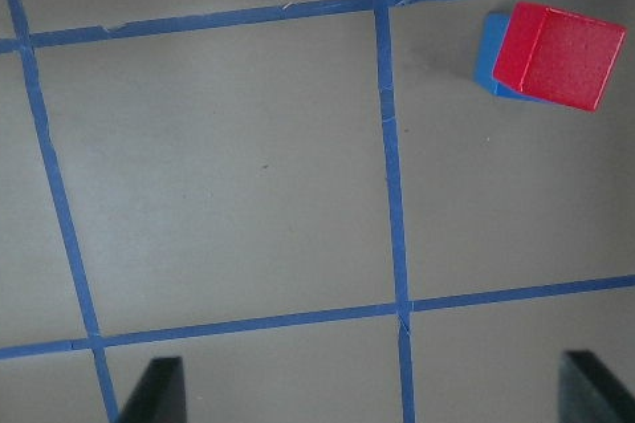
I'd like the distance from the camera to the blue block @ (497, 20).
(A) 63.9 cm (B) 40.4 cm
(B) 40.4 cm
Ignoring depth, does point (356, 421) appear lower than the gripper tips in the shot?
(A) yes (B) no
(A) yes
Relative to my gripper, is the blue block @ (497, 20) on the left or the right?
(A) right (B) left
(A) right
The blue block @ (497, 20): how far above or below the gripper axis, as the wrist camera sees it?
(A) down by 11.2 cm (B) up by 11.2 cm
(B) up by 11.2 cm
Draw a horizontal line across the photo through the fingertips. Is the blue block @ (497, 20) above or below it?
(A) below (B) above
(B) above
